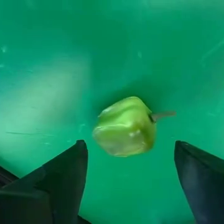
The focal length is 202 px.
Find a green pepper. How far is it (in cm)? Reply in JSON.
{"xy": [125, 126], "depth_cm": 10.3}
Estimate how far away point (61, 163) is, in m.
0.077
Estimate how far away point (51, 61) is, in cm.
10.4
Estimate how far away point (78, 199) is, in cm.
8.7
